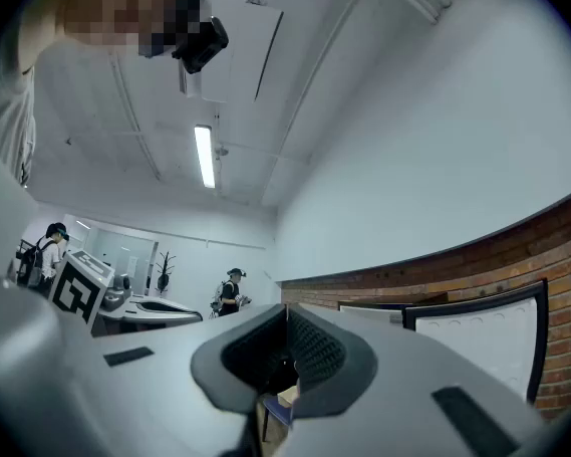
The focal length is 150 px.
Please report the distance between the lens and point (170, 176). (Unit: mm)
~2939 millimetres
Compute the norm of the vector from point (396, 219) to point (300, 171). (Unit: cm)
~188.1 centimetres
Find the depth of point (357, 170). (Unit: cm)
~109.0 centimetres
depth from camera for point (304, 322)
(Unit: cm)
~7.5 centimetres
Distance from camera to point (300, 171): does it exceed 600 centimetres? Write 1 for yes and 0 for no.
0
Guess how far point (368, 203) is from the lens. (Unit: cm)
~95.0 centimetres
